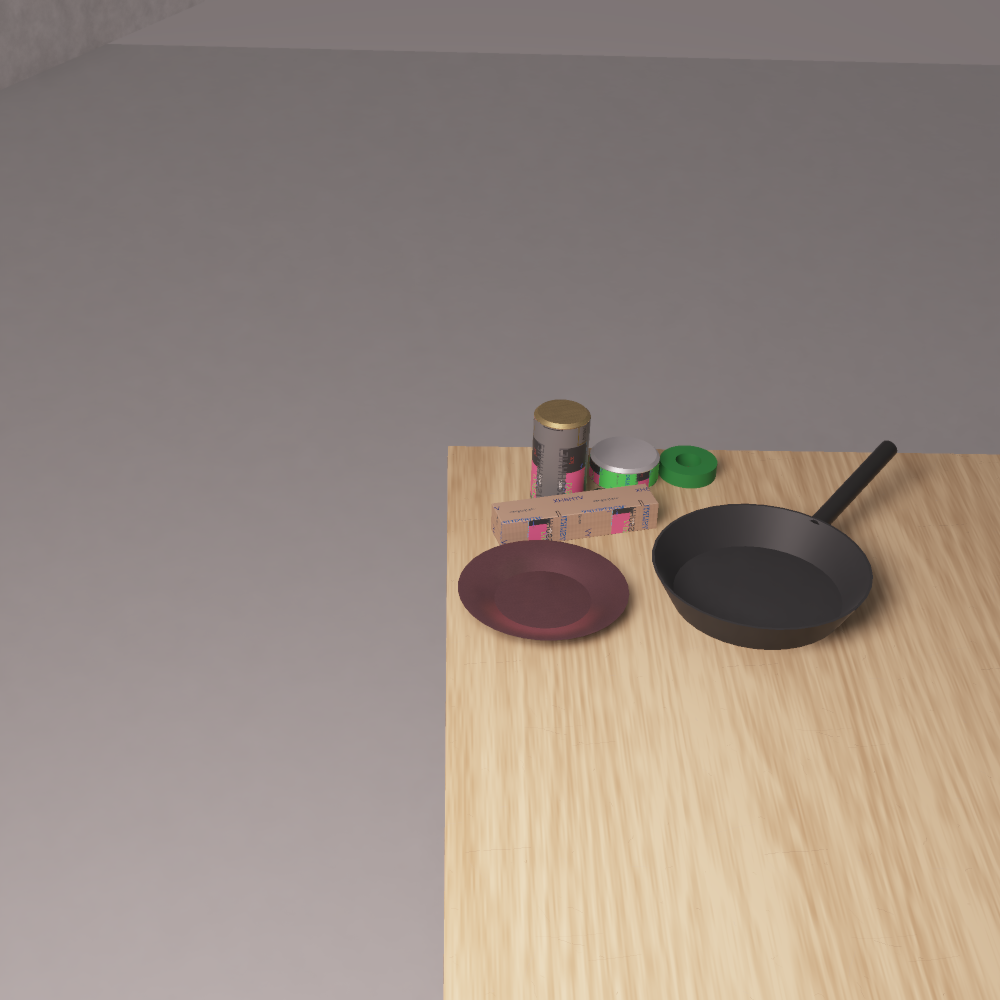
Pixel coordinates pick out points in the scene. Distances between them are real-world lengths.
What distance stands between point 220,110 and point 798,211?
1951 millimetres

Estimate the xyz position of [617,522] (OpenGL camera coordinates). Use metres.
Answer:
(0.136, -0.026, -1.925)

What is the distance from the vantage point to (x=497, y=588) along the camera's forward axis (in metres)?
1.828

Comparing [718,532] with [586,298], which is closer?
[718,532]

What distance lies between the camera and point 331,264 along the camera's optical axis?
4524mm

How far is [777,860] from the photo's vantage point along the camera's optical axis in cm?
149.7

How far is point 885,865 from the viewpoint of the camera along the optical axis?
4.907ft

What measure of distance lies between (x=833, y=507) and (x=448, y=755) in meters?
0.580

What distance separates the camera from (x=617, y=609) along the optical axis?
1781 millimetres

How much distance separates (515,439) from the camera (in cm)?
376.8

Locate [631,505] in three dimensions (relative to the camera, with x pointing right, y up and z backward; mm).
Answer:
(152, -6, -1920)

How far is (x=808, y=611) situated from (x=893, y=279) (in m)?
2.936

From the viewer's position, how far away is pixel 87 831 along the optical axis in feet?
8.797

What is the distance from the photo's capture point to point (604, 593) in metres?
1.816

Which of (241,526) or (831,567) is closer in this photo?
(831,567)

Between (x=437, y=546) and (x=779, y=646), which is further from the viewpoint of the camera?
(x=437, y=546)

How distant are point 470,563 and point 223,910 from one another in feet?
3.224
